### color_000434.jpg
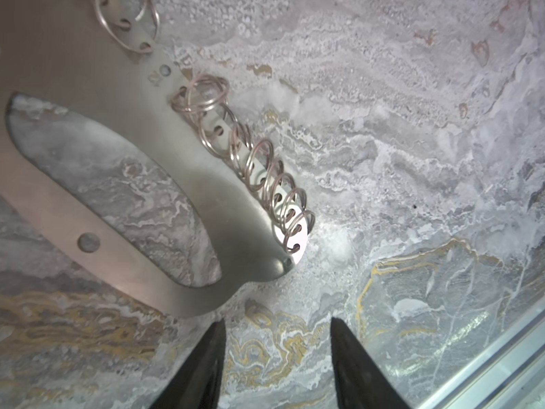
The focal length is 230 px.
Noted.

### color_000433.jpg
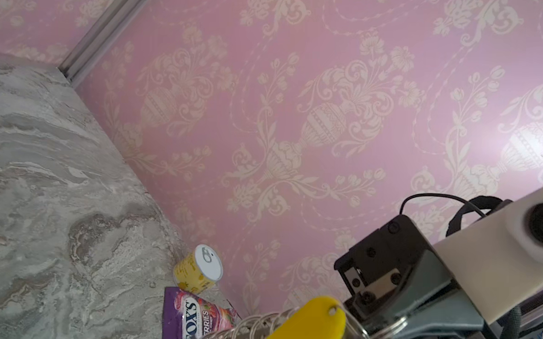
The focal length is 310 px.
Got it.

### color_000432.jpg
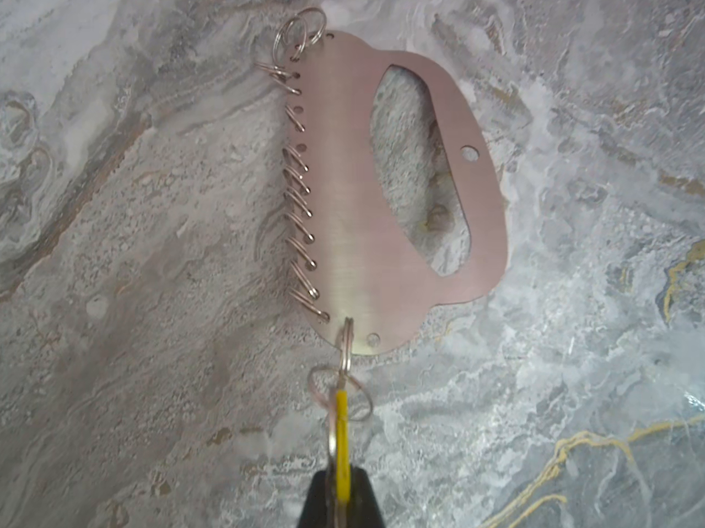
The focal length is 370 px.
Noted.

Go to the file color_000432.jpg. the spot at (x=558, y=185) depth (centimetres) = 17.8
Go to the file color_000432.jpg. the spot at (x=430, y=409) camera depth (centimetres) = 16.8
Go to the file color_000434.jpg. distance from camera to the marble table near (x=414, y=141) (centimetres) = 13.2
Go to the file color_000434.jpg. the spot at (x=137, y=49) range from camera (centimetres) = 9.4
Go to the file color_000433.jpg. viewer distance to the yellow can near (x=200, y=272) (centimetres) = 57.6
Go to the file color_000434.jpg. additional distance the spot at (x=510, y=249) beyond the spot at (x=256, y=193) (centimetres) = 4.9
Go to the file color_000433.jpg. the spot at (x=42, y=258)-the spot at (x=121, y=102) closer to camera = spot at (x=42, y=258)
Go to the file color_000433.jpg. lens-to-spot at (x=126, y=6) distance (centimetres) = 69.9
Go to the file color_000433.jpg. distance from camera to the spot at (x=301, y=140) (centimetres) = 68.2
